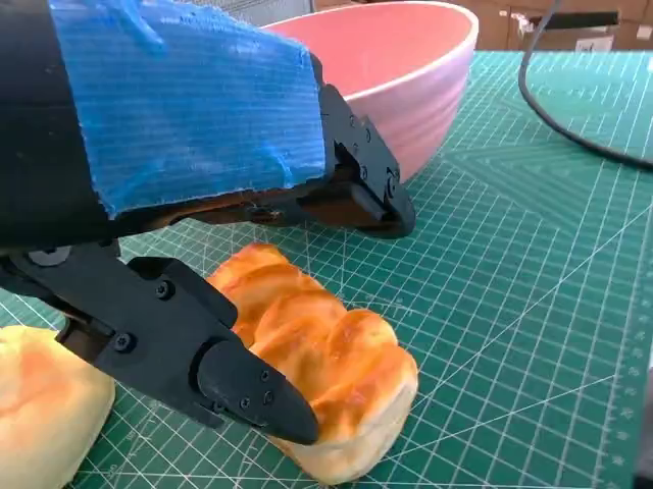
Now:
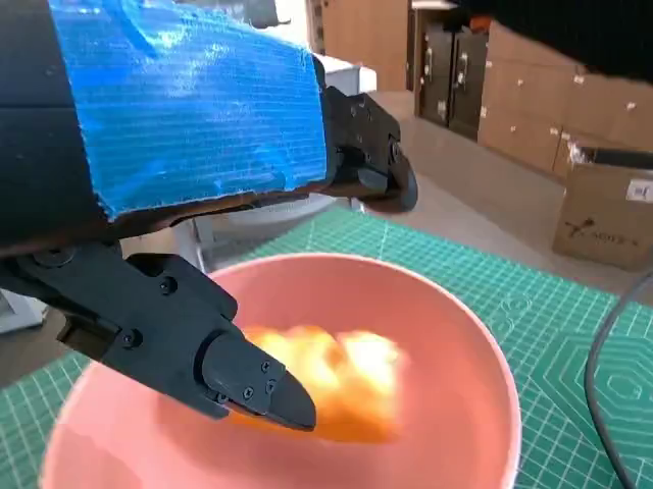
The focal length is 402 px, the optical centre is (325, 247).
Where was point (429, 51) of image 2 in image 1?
out of view
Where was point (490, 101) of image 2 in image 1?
out of view
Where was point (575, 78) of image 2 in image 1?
out of view
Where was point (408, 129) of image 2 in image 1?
hidden
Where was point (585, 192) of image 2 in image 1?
hidden
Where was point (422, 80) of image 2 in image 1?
out of view
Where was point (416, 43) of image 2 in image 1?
out of view
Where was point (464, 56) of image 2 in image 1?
out of view
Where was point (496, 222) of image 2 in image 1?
hidden
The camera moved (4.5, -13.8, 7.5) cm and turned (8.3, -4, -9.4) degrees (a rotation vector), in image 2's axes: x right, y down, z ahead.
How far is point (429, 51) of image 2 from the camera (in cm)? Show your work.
Match in image 1: out of view, so can't triangulate
Depth ≈ 290.3 cm
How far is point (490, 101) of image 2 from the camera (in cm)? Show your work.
Match in image 1: out of view, so can't triangulate
Depth ≈ 234.1 cm
